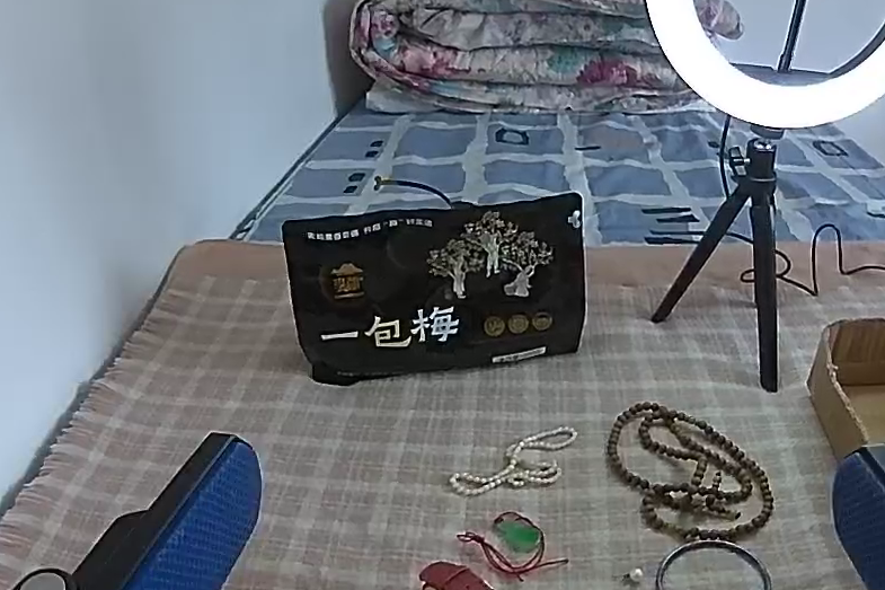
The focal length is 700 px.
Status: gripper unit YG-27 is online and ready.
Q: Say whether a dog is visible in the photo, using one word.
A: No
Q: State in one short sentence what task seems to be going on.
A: A two-fingered gripper seems to be about to pick up or sort small items laid out on a bed.
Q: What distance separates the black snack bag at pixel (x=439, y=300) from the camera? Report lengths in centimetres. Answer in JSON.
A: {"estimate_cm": 55.7}
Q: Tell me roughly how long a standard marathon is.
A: About 42.2 kilometres
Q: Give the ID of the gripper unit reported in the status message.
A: YG-27
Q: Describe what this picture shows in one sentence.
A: A black package with Chinese writing stands on a plaid blanket on a bed, with beaded strands, a bangle and other small trinkets in front of it and a lit ring light on a tripod behind.
